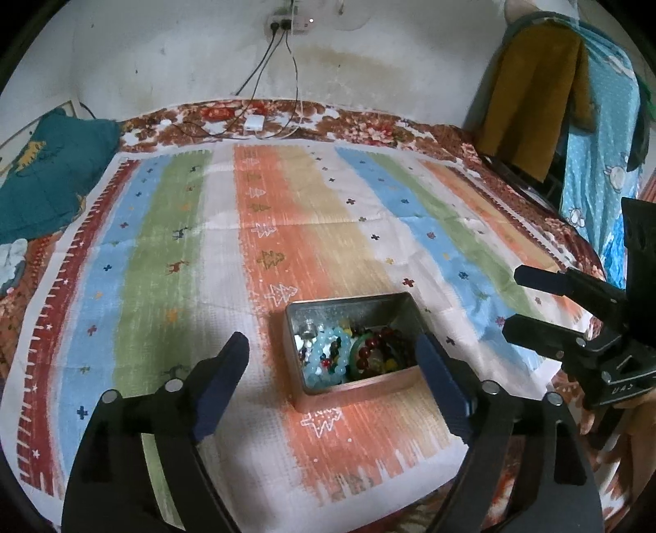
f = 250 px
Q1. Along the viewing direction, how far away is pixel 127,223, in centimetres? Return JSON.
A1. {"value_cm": 35.3}

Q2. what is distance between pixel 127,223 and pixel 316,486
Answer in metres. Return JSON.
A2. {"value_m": 0.503}

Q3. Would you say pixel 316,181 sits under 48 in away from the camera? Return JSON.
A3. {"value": true}

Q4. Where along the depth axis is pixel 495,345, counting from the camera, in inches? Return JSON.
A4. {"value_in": 12.6}

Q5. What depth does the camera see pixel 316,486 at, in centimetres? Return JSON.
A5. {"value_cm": 16.4}

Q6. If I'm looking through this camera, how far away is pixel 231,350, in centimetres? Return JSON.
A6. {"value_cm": 9.3}

